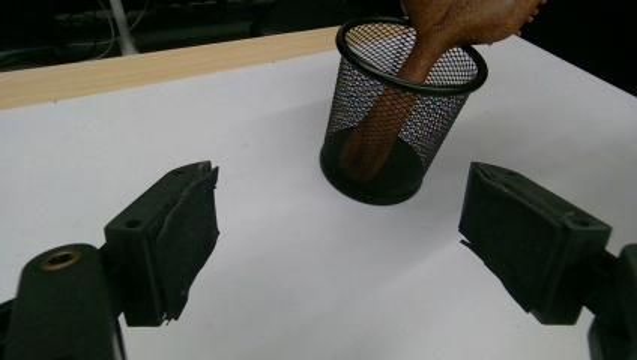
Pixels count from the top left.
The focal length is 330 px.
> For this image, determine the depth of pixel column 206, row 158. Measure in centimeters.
About 24.6cm.
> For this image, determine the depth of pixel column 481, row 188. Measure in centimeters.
About 9.1cm.
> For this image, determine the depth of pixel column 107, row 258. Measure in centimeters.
About 6.9cm.
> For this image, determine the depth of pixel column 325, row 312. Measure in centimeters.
About 18.0cm.
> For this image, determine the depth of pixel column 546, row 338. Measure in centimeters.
About 18.7cm.
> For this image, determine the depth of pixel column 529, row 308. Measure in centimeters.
About 7.7cm.
